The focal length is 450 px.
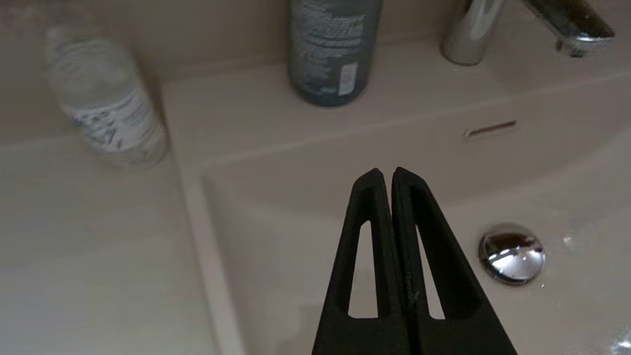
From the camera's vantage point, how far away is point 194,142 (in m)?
0.401

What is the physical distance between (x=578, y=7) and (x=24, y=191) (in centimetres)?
49.6

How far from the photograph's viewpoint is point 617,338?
402 millimetres

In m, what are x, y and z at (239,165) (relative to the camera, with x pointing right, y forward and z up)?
(-0.066, 0.397, 0.011)

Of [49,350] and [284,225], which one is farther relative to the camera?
[284,225]

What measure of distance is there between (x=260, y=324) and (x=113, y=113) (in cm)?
21.3

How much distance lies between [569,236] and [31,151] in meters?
0.570

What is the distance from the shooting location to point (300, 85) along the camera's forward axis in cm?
41.5

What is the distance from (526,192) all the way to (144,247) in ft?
1.375

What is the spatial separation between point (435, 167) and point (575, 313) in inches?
8.12

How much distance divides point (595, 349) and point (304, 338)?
0.925 feet

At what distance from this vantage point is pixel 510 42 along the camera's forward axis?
489mm

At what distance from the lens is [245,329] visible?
0.310m

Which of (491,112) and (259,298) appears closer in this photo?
(259,298)

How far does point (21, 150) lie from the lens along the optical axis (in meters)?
0.455

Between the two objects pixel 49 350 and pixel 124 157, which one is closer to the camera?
pixel 49 350

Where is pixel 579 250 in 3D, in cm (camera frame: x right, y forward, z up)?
(29.0, 46.2, -7.9)

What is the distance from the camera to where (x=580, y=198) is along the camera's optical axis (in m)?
0.497

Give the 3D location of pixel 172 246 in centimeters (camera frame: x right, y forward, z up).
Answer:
(-12.7, 39.8, -6.1)

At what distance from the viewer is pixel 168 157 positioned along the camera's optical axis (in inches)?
18.16

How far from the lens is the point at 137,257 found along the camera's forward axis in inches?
15.30
